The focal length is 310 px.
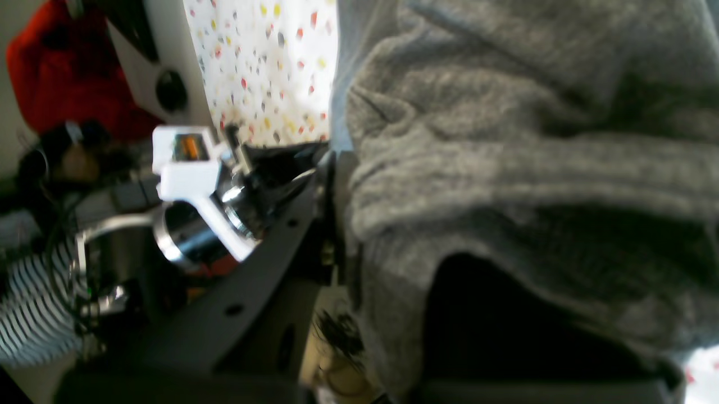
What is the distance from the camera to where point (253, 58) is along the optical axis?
329mm

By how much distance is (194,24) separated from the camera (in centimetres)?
40.6

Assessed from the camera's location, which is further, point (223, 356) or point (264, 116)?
point (264, 116)

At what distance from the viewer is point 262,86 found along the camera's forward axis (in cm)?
33.6

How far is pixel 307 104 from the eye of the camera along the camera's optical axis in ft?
0.947

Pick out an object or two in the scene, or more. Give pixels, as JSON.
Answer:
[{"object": "t-shirt", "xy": [505, 157]}]

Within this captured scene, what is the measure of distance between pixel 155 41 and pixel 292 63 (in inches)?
17.15

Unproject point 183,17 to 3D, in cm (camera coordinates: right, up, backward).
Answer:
(-24.2, 25.5, -42.0)

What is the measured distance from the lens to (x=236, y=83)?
379 millimetres

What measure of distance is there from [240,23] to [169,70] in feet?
1.047

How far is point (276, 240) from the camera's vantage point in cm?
7.8

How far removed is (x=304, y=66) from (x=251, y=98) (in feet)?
0.398

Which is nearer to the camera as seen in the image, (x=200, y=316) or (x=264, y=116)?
(x=200, y=316)

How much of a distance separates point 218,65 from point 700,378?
19.70 inches

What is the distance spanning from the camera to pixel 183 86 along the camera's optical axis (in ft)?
1.726

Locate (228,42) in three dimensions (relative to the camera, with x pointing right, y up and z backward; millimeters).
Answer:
(-153, 186, -357)

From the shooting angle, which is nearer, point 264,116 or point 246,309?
point 246,309

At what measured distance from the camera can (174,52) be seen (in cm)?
49.7
